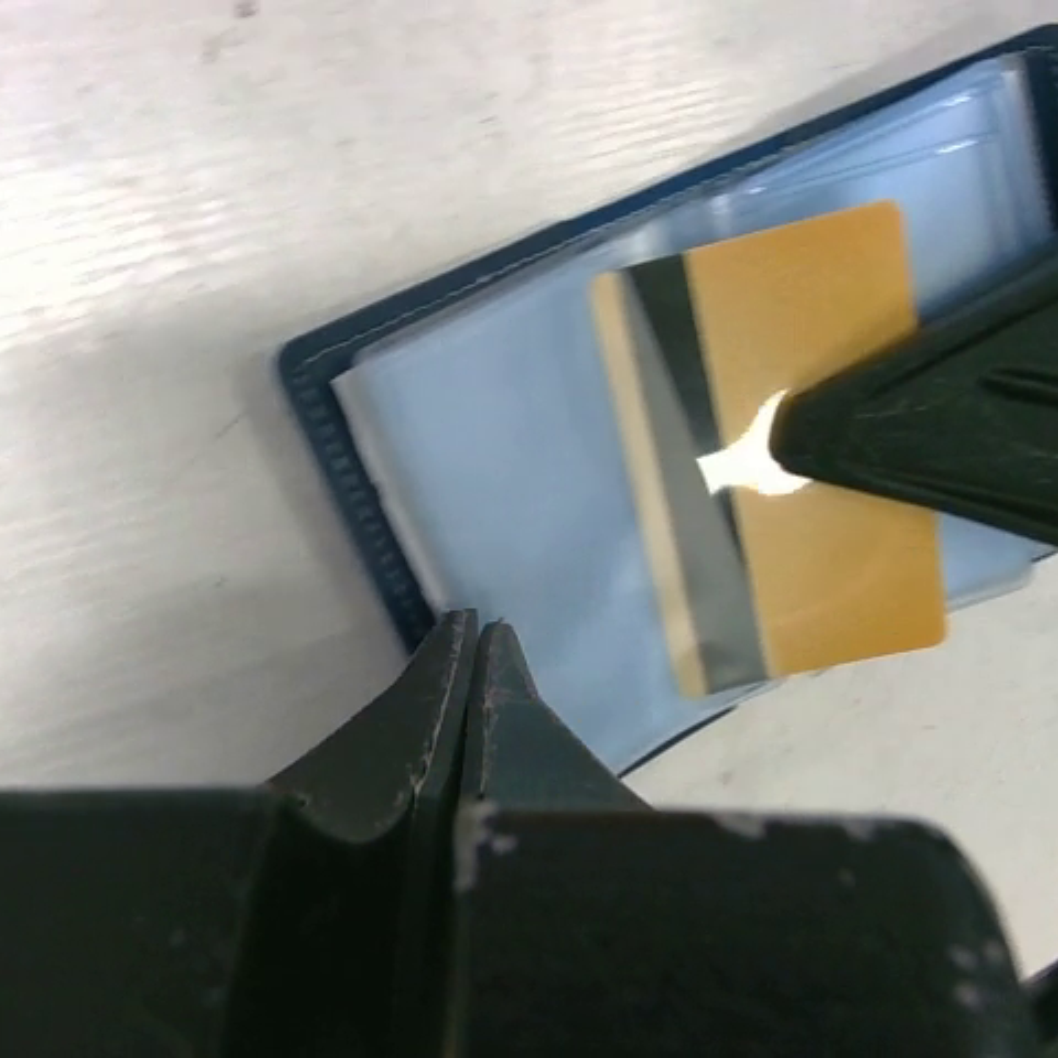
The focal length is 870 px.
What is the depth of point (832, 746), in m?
0.200
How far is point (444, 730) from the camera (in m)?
0.094
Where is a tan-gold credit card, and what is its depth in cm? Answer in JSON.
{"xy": [783, 574], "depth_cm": 16.1}
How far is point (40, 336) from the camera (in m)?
0.126
